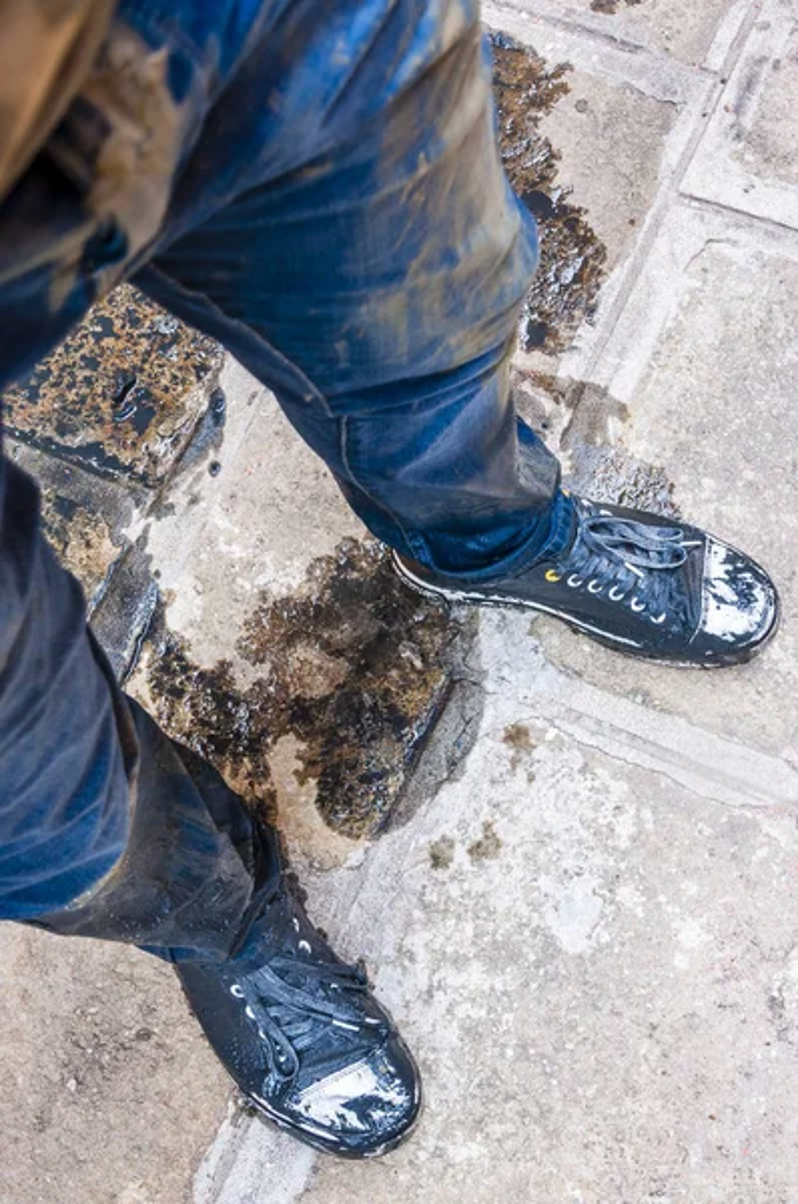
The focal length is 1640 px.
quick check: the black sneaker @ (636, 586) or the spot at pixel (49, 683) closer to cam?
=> the spot at pixel (49, 683)
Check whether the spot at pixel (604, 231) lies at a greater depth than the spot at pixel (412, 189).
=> yep
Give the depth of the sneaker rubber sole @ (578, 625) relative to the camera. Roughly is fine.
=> about 1.2 m
